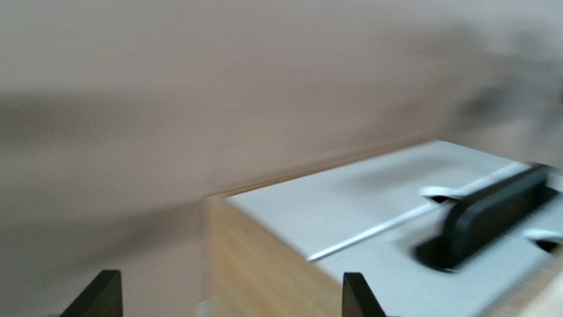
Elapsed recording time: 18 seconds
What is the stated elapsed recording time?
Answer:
18 seconds
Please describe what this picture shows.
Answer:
A blurry close view shows a wooden-edged box or board with a pale grey top and a black handle-like piece on it, set against a plain, light-coloured background, with two dark gripper tips at the bottom edge.
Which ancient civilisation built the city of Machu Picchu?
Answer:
The Inca civilisation
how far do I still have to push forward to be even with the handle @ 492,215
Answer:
7.9 centimetres
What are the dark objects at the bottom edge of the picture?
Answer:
The gripper's fingertips
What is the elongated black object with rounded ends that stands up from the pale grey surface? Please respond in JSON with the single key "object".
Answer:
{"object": "handle"}
